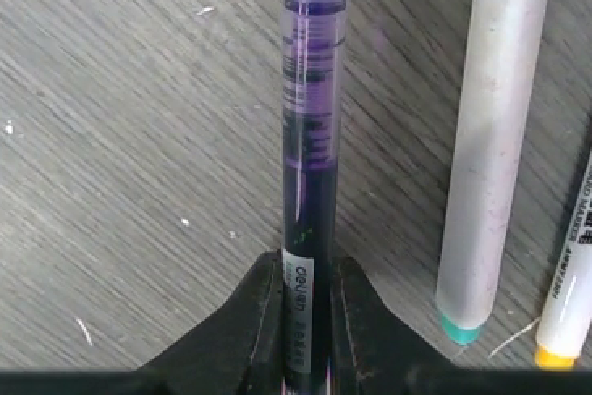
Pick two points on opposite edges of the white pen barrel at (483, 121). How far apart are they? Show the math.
True size ≈ 1.3 cm
Edges: (458, 118), (525, 127)
Size in pixels = √((525 - 458)² + (127 - 118)²) = 68 px
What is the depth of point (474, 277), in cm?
13.7
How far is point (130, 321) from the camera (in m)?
0.170
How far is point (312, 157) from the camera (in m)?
0.105
